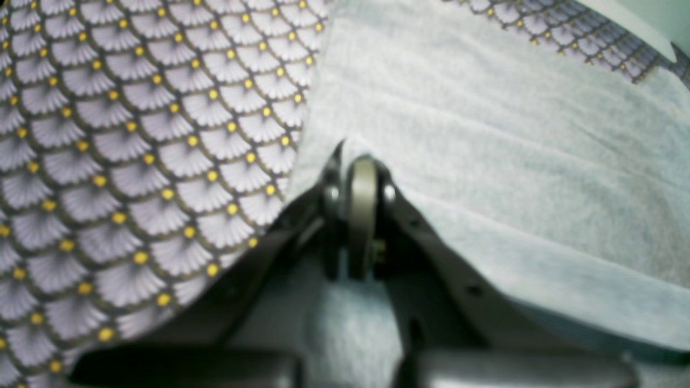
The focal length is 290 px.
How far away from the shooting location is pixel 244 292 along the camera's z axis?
61mm

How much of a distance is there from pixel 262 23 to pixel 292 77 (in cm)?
6.0

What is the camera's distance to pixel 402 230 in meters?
0.087

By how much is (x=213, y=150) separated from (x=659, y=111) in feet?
1.616

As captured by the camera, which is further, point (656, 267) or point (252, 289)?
point (656, 267)

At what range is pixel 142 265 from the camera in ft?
0.550

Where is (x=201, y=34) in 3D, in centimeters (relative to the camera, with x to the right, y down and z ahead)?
(-11.9, -12.9, 23.1)

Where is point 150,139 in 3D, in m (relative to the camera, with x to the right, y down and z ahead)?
(-0.133, -0.038, 0.194)

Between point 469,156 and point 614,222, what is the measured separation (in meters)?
0.160

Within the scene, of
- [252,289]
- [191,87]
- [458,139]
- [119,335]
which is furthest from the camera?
[458,139]

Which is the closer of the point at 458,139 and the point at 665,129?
the point at 458,139

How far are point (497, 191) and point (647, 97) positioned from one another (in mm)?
280

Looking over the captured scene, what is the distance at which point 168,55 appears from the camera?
0.717ft

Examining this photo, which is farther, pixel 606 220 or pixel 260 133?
pixel 606 220

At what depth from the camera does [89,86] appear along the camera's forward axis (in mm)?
197

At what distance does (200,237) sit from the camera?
17.9cm

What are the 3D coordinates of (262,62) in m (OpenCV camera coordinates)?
(-0.071, -0.109, 0.236)

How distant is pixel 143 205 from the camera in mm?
178

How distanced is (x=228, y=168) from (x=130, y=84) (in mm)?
93

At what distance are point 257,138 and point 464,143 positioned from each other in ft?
0.570

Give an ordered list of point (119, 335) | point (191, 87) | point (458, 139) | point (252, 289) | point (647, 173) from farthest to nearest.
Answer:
point (647, 173), point (458, 139), point (191, 87), point (119, 335), point (252, 289)

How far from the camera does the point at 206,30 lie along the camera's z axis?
23.4cm

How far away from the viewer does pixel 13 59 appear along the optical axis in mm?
192
